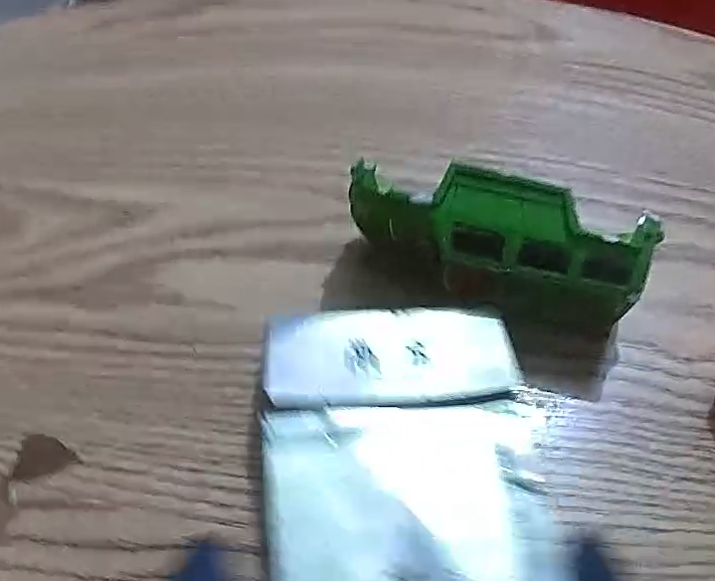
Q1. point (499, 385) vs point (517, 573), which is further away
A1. Point (499, 385) sits farther back.

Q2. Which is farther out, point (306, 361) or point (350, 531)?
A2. Looks like point (306, 361).

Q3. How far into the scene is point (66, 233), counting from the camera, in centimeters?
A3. 18.8 centimeters or so.

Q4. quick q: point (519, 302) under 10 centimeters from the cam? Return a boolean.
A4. False

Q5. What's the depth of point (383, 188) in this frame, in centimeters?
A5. 14.7 centimeters or so.

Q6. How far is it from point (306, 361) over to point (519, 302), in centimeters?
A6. Roughly 5.6 centimeters.

